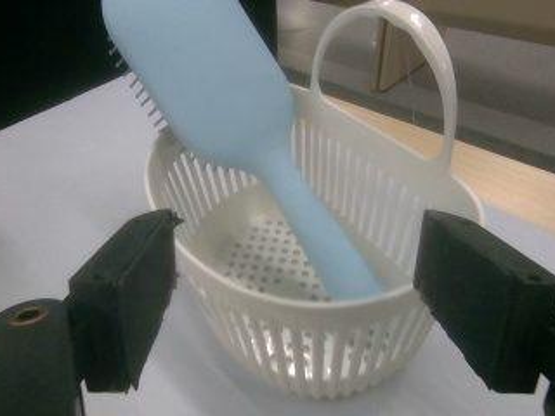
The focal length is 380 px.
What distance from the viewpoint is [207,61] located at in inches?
6.98

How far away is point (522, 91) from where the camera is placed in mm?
1710

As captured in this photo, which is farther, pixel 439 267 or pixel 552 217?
pixel 552 217

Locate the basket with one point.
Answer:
(287, 345)

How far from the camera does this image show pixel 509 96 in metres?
1.687

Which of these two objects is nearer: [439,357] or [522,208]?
[439,357]

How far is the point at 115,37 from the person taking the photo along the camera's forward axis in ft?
0.559

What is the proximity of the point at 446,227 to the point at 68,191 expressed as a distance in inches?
13.29

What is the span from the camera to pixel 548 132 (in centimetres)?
148.0

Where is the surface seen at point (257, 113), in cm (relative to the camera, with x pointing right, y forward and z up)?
(-1.0, 18.7, 4.7)

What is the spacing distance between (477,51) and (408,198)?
7.260 feet

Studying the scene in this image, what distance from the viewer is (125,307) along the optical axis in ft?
0.219

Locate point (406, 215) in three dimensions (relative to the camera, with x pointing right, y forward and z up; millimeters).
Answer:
(66, 196, -4)

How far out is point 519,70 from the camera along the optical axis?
6.040 feet

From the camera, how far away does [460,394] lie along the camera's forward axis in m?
0.196

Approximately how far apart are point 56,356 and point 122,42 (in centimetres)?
15.7

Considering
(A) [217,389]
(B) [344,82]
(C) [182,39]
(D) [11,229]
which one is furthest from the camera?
(B) [344,82]

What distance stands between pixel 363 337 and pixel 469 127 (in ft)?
5.344
